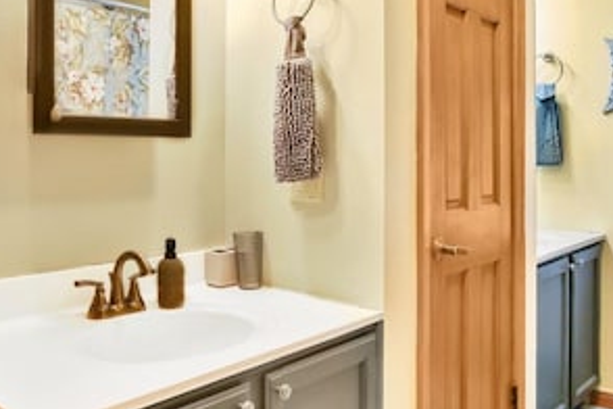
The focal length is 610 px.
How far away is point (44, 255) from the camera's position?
4.76 feet

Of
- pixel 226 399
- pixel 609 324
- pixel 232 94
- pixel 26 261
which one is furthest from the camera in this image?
pixel 609 324

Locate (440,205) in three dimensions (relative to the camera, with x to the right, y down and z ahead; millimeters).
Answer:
(377, -4, 1833)

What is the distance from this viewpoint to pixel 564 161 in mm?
3215

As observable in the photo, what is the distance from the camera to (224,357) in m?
1.19

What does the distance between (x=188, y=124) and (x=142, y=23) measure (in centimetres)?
32

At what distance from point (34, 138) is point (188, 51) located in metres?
0.53

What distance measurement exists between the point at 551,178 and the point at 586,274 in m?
0.51

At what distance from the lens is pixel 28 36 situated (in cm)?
136

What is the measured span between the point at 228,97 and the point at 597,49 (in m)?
2.08

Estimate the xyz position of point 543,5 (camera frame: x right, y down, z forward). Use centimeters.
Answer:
(118, -103, 321)

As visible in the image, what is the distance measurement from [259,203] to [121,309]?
21.0 inches

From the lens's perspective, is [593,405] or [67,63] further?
[593,405]

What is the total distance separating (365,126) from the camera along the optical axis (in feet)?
5.22

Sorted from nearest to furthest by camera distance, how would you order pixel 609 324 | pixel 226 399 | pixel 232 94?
pixel 226 399
pixel 232 94
pixel 609 324

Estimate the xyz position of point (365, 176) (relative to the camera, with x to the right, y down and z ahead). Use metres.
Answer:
(0.14, -0.08, 1.60)

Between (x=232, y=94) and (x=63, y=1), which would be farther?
(x=232, y=94)

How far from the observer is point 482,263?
206cm

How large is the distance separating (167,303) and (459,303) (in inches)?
36.0

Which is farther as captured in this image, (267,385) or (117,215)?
(117,215)

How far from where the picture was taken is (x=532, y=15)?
2.32 metres

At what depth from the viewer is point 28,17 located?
1358 mm

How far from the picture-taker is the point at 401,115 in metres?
1.64
